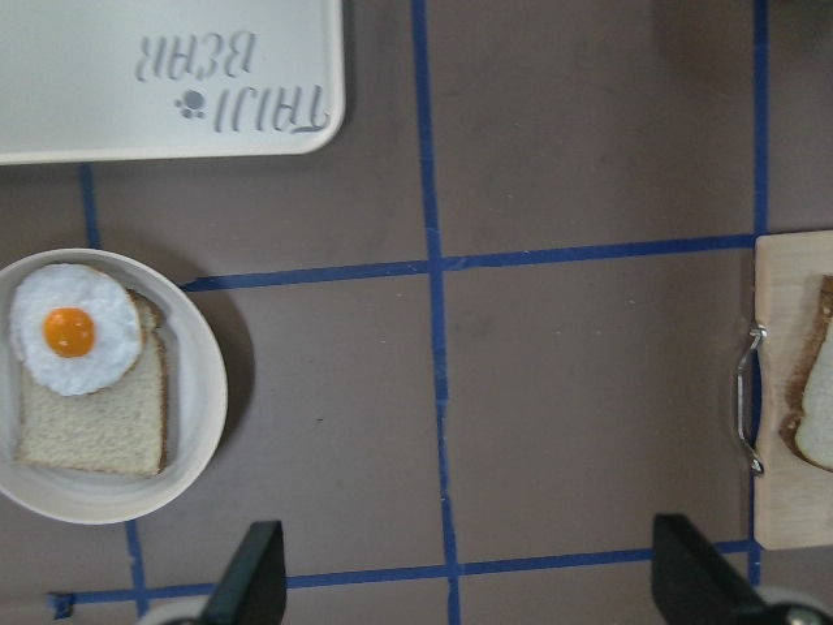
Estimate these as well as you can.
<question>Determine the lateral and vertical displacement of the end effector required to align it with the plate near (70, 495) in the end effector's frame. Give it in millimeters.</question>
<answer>256 to the left, 99 down</answer>
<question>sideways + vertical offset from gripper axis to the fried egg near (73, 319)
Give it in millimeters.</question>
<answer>239 to the left, 27 up</answer>
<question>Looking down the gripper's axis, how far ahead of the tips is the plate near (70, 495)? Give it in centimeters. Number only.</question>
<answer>25.2</answer>
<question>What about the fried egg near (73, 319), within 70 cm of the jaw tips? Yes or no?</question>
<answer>Yes.</answer>
